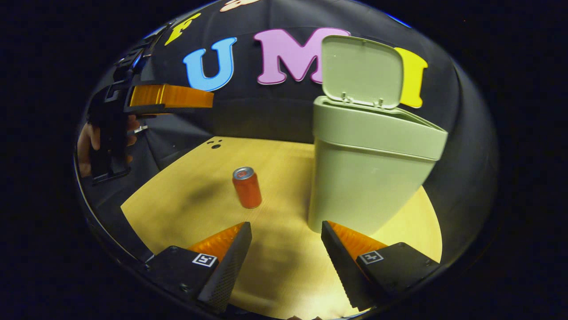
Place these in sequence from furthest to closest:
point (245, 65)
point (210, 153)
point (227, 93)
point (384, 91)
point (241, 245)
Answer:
1. point (210, 153)
2. point (227, 93)
3. point (245, 65)
4. point (384, 91)
5. point (241, 245)

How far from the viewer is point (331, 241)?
102 mm

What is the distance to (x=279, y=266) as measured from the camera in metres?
0.21

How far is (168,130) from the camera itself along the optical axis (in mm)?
704

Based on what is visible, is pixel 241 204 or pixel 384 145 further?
pixel 241 204

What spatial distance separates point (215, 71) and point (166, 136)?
24.24 inches

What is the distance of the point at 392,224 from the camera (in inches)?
10.17

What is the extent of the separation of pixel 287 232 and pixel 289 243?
0.103ft

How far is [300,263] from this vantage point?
21.5 cm

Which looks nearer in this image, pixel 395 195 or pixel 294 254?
pixel 395 195

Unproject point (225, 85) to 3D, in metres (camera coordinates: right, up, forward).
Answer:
(-0.259, 0.379, 0.515)

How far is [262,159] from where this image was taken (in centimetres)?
58.6

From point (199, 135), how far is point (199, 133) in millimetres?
14

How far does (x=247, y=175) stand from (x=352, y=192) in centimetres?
22.8

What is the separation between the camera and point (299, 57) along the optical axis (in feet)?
1.23

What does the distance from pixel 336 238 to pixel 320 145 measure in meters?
0.12

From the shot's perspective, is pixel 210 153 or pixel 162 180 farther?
pixel 210 153

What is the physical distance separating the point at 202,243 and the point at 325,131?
6.81 inches

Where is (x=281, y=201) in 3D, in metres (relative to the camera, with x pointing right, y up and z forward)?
(-0.008, -0.130, 0.381)

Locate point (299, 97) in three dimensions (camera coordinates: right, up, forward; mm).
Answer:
(60, 271, 498)

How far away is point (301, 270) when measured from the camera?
0.652 feet

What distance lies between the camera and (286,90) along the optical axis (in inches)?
19.23

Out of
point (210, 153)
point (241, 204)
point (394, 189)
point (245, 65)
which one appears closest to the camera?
point (394, 189)
